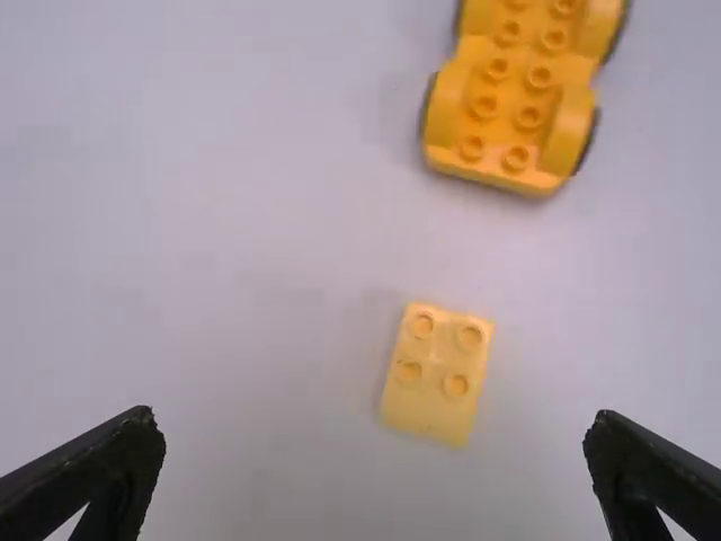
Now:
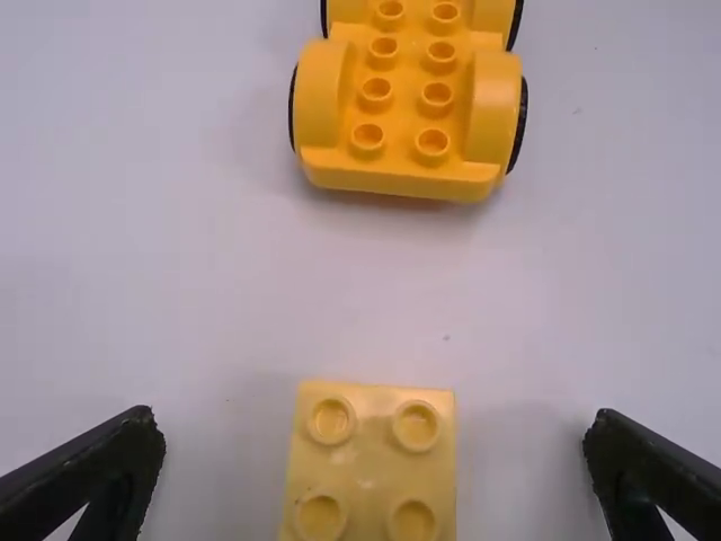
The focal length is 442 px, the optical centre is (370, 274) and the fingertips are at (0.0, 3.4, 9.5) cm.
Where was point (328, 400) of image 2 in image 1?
[423, 314]
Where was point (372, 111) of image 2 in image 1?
[480, 121]
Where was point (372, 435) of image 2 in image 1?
[444, 337]
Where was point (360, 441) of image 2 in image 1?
[437, 339]
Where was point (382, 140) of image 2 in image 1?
[482, 150]
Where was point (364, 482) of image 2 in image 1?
[436, 360]
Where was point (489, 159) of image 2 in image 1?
[556, 171]
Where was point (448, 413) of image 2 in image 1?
[489, 334]
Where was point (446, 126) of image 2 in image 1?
[530, 143]
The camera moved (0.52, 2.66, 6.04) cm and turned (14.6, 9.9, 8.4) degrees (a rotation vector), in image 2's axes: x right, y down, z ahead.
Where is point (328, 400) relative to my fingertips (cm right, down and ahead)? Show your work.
Same point in image 1: (423, 314)
Lens distortion: small
With the camera's turn undone = (423, 314) rotated by (-14.6, -9.9, -8.4) degrees = (361, 429)
Parallax in x = 361 − 328 = 33 px
Pixels from centre = 361 − 370 = -9 px
Depth = (focal length × move right − pixels from centre × move ahead) / parallax = (442 × 0.52 − (-9) × 6.04) / 33 = (229.84 − (-54.36)) / 33 = 284.2 / 33 = 8.6 cm
Right of the camera = (x − centre x) × depth / focal length = (328 − 370) × 8.6 / 442 = -0.8 cm
Down from the camera = (y − centre y) × depth / focal length = (400 − 274) × 8.6 / 442 = 2.5 cm
Offset = (right, down, depth) − fingertips = (-0.8, 2.5, 8.6) − (0.0, 3.4, 9.5) = (-0.8, -0.9, -0.9) cm
Between the fingers? maybe
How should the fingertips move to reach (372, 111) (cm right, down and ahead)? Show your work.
Same point in image 1: (480, 121)
Lens distortion: small
With the camera's turn undone = (480, 121) rotated by (-14.6, -9.9, -8.4) degrees = (384, 233)
Parallax in y = 233 − 111 = 122 px
Pixels from centre = 233 − 274 = -41 px
Depth = (focal length × move down − pixels from centre × move ahead) / parallax = (442 × 2.66 − (-41) × 6.04) / 122 = (1175.72 − (-247.64)) / 122 = 1423.36 / 122 = 11.7 cm
Right of the camera = (x − centre x) × depth / focal length = (372 − 370) × 11.7 / 442 = 0.1 cm
Down from the camera = (y − centre y) × depth / focal length = (111 − 274) × 11.7 / 442 = -4.3 cm
Offset = (right, down, depth) − fingertips = (0.1, -4.3, 11.7) − (0.0, 3.4, 9.5) = (0.1, -7.7, 2.2) cm
Between the fingers? no
